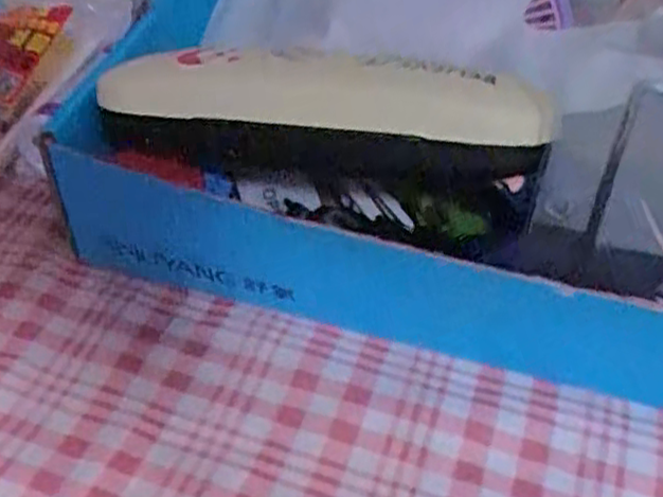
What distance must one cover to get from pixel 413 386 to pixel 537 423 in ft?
0.134

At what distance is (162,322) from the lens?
27.5 cm

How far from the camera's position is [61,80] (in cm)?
28.2

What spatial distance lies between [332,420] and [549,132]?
11.2 centimetres

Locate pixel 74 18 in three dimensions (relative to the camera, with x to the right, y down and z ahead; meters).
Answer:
(-0.103, -0.093, 0.310)

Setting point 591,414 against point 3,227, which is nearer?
point 591,414

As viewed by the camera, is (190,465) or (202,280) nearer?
(190,465)

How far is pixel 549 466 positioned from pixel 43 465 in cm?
15.4

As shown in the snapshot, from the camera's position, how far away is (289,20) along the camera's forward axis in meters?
0.322

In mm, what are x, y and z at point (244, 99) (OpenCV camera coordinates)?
(-27, -45, 235)

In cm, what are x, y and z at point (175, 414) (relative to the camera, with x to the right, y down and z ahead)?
(-5.0, 5.4, 25.0)

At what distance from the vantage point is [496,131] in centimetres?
23.6

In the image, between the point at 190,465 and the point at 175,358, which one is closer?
the point at 190,465

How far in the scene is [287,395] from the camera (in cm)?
25.4

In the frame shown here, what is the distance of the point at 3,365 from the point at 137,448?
0.059 meters

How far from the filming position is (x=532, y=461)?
241 millimetres

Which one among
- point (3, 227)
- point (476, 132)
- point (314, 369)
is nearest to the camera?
point (476, 132)

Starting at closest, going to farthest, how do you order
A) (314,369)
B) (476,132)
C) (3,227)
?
(476,132) < (314,369) < (3,227)

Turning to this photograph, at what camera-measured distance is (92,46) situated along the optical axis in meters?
0.287

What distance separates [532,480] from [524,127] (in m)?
0.107

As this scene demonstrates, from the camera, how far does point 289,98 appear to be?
0.782ft

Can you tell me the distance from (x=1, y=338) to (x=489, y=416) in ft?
0.550

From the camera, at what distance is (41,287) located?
28.4cm
